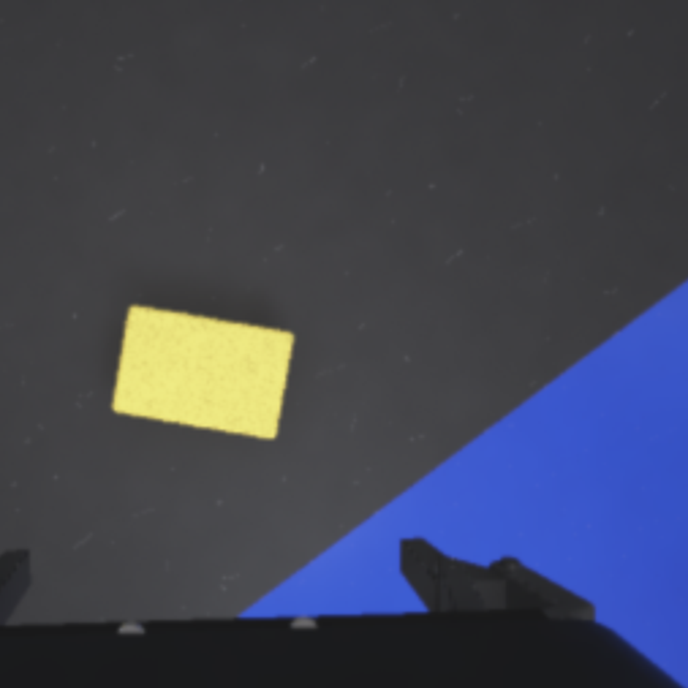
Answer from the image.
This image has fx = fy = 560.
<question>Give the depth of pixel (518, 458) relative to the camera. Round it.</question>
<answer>Approx. 58 inches</answer>
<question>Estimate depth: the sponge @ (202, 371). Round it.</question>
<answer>Approx. 14 inches</answer>
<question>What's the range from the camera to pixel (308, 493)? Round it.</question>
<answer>Approx. 16 inches</answer>
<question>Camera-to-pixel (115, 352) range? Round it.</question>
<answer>Approx. 15 inches</answer>
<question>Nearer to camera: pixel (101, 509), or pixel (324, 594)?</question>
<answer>Pixel (101, 509)</answer>
